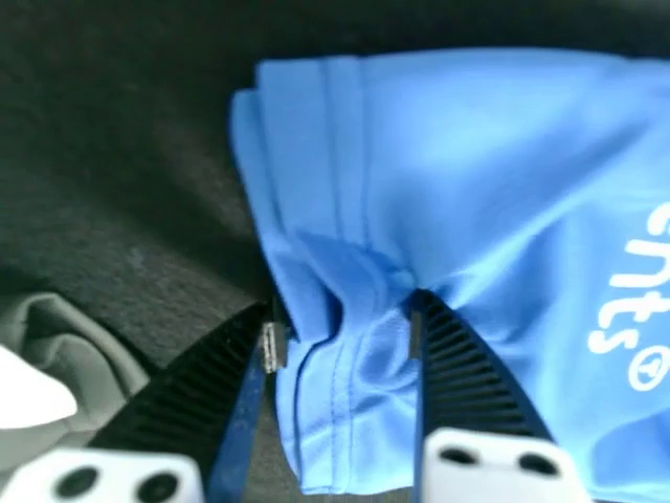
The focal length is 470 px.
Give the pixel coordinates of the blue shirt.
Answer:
[492,178]

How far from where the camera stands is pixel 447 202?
0.432 feet

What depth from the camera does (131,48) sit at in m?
0.109

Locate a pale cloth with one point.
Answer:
(52, 346)

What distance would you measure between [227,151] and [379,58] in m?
0.045

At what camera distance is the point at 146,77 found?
11.3 cm

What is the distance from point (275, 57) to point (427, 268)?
0.232 ft

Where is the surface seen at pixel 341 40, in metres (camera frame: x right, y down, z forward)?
(0.004, -0.049, 0.113)

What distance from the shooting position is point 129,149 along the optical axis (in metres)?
0.122

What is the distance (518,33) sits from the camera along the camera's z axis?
116 millimetres

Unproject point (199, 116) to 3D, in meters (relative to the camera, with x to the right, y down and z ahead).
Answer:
(-0.031, -0.032, 0.119)

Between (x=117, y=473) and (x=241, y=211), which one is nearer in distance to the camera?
(x=117, y=473)

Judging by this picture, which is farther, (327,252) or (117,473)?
(327,252)

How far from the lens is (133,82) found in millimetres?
113

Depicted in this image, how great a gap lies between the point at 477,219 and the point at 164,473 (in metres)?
0.099

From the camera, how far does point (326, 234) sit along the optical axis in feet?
0.432

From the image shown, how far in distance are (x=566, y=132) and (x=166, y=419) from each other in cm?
11.8

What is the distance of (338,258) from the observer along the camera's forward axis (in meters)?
0.134
